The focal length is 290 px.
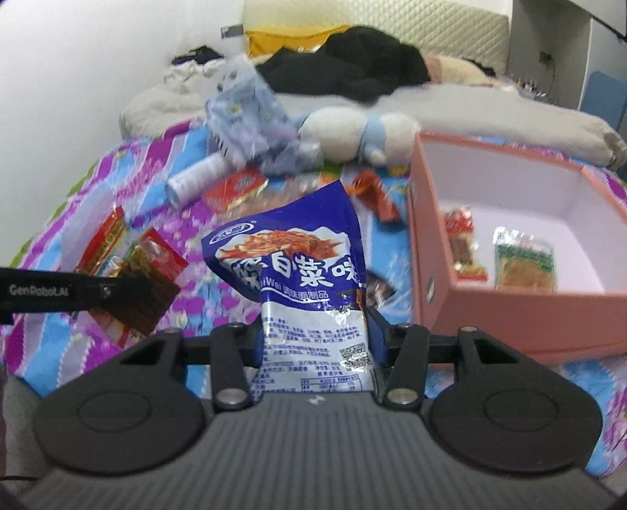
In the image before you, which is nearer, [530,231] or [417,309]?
[417,309]

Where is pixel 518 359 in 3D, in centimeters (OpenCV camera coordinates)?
(5.6, 3.3, 6.3)

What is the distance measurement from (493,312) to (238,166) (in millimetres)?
445

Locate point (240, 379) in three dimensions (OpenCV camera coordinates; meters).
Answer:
(-0.019, 0.033, 0.063)

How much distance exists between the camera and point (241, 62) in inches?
20.78

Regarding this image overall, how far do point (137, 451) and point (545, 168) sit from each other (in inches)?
22.35

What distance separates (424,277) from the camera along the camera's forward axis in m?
0.28

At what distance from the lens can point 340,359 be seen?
0.12m

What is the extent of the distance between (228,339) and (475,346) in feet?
0.25

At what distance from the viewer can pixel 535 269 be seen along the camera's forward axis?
32.5 cm

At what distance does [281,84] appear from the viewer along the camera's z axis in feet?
2.54

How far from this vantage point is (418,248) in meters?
0.34

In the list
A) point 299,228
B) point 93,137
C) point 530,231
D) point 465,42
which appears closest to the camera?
point 299,228

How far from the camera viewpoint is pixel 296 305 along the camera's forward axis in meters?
0.13

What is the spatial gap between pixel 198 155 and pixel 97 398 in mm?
628

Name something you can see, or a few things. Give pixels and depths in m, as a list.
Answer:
- blue snack bag [298, 267]: 0.145 m
- pink box [510, 310]: 0.182 m

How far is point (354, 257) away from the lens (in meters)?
0.16

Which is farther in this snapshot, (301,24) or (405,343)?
(301,24)
